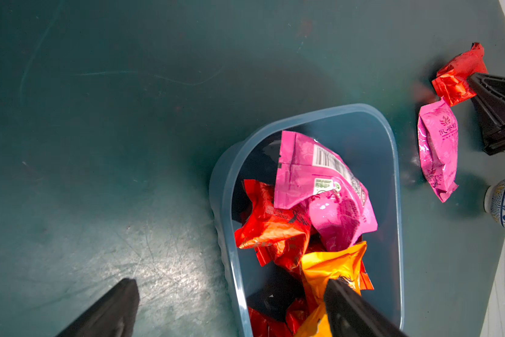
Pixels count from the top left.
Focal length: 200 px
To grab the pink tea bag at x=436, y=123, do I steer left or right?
right
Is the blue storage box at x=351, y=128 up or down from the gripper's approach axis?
up
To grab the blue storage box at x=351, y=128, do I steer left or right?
right
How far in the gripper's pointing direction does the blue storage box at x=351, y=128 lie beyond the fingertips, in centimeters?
11.2 cm
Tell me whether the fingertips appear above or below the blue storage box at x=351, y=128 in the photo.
below
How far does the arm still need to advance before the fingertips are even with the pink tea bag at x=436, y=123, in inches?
8.4 in
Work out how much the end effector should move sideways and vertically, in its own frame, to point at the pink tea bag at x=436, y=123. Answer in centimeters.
right 27.4 cm, up 2.6 cm
